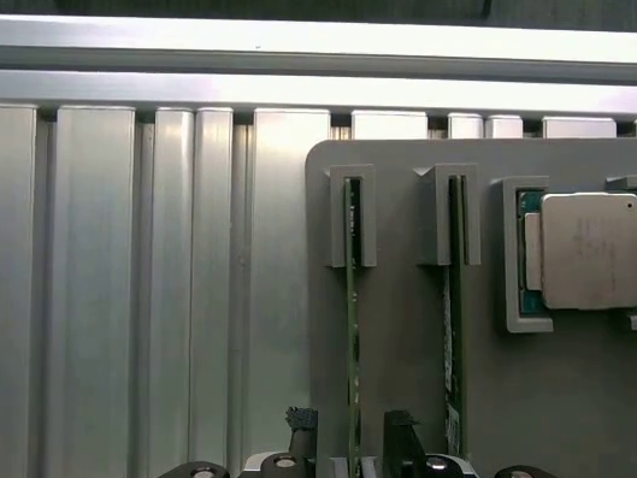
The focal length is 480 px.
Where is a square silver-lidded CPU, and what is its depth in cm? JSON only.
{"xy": [589, 230], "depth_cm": 17.3}
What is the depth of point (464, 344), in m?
0.159
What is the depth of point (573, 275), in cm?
17.3
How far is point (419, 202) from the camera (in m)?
0.185
